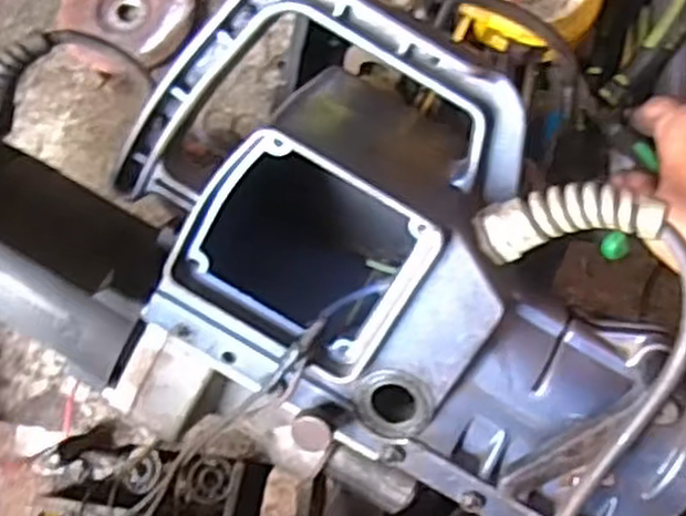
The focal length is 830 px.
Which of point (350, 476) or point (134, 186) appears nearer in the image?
point (134, 186)

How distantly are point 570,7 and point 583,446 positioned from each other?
240 millimetres

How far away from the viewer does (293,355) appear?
38.2 centimetres

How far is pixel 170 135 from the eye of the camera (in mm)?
403

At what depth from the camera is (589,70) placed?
19.32 inches

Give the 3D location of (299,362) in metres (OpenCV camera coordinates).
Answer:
(-0.019, 0.046, 0.384)

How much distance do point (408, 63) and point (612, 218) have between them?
0.112 metres

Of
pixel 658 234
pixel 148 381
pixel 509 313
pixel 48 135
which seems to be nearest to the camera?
pixel 658 234

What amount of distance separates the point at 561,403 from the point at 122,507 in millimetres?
245

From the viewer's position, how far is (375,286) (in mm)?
390

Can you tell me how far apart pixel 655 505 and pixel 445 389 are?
0.387 feet

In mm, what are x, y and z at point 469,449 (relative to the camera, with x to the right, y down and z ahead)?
(61, 90, 406)

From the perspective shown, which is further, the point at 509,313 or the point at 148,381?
the point at 148,381

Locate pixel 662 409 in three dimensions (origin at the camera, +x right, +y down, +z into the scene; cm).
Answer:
(13.9, 6.5, 35.9)

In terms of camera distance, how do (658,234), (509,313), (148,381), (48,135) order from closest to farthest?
(658,234), (509,313), (148,381), (48,135)

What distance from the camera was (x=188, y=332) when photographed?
1.315 feet

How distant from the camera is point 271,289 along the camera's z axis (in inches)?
17.78

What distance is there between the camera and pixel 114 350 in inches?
17.07

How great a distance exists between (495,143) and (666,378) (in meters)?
0.126

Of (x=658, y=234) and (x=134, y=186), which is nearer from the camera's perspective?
(x=658, y=234)

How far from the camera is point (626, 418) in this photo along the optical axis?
361 millimetres

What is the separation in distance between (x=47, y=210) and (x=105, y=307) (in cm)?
6.6

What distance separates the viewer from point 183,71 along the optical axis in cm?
38.9
